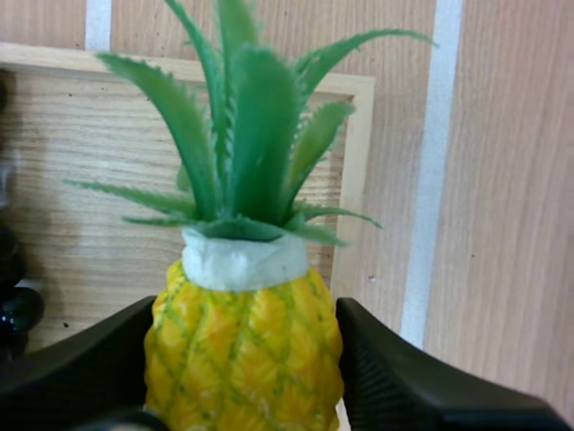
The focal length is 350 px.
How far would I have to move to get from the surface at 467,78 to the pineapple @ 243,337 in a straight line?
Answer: 151 mm
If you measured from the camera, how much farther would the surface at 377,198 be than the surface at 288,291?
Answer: 75 mm
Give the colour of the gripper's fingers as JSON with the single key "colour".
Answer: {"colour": "black"}
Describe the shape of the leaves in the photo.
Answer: The leaves are long and narrow, tapering to pointed tips.
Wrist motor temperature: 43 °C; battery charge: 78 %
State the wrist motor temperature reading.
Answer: The wrist motor temperature is 43 °C.
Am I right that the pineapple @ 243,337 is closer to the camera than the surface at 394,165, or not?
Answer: yes
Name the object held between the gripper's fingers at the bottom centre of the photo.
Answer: A toy pineapple
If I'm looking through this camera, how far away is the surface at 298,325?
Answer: 87 mm
